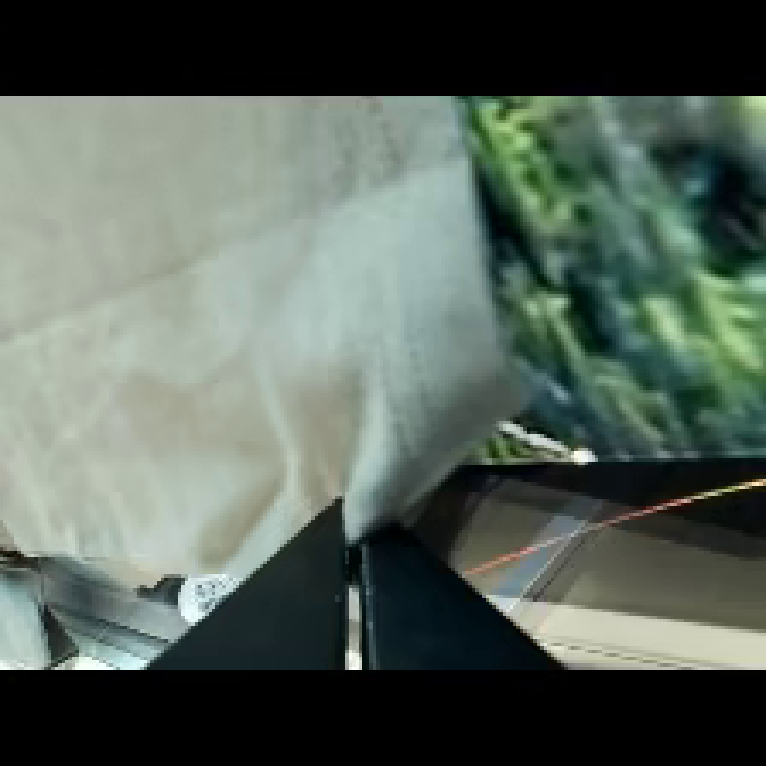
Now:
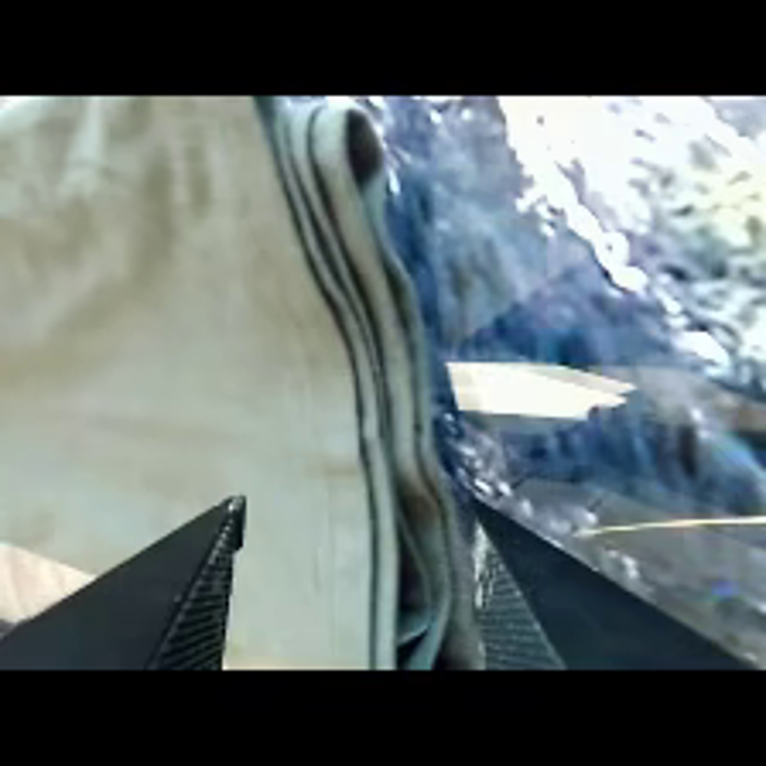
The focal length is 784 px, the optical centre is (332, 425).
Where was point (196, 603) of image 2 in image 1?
on the gripper
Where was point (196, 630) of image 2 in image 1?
on the gripper
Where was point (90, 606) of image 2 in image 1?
on the gripper
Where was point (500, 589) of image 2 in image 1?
on the gripper
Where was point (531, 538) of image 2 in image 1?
on the gripper
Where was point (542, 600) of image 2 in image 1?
on the gripper
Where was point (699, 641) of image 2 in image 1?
on the gripper
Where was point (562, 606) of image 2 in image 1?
on the gripper
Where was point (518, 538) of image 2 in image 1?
on the gripper
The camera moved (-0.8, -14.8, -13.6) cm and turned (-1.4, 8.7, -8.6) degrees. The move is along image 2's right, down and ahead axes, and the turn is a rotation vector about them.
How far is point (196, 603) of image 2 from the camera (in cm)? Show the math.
Same point in image 1: it moves with the camera, so can't triangulate
Depth ≈ 13.2 cm
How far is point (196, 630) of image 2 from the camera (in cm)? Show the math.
Same point in image 1: it moves with the camera, so can't triangulate
Depth ≈ 13.4 cm
